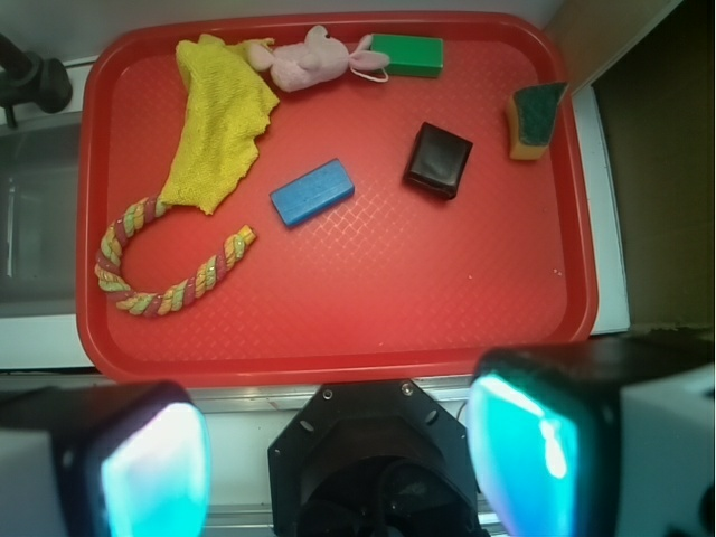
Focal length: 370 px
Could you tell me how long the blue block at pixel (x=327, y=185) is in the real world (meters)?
approximately 0.060m
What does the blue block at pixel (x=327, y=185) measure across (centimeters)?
approximately 3.2cm
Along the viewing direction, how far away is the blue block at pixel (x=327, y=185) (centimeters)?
approximately 28.9cm
